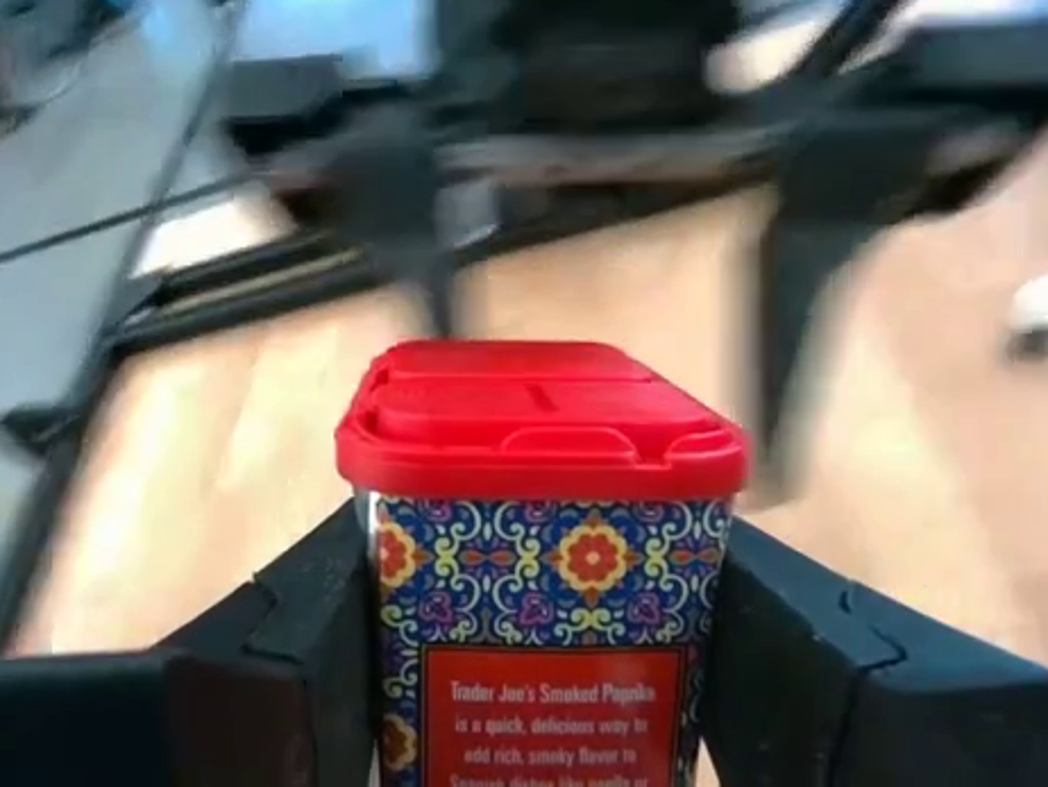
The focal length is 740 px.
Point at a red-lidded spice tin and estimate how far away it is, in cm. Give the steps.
Pixel: (543, 547)
Edge pixels: (373, 563), (720, 563)
Size in pixels = 720 − 373 = 347 px
Real size ≈ 3.7 cm
Distance = focal length × real size / size in pixels = 740 × 3.7 / 347 = 7.9 cm
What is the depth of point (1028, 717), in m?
0.044
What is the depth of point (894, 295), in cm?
40.2
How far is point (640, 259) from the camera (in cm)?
48.8
